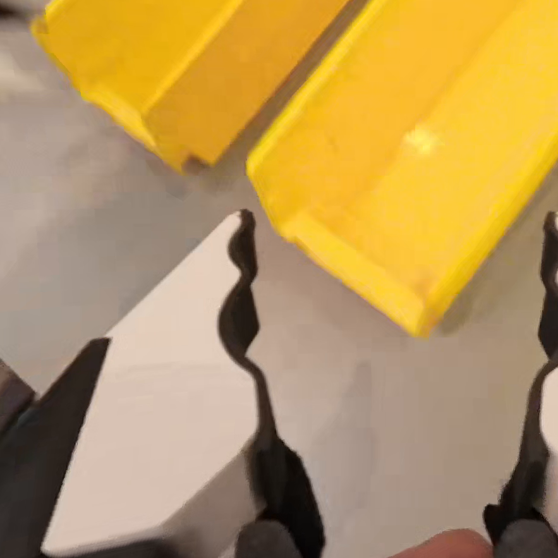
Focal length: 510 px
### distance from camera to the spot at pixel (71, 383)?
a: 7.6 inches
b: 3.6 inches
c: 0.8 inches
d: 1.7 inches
b

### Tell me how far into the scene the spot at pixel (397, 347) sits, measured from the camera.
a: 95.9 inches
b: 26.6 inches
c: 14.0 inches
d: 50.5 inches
c

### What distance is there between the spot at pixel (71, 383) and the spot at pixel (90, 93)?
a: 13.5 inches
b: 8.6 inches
a

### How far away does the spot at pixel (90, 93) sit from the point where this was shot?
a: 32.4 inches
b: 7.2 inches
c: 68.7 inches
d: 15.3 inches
d

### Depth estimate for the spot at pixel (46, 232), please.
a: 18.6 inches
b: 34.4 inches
a

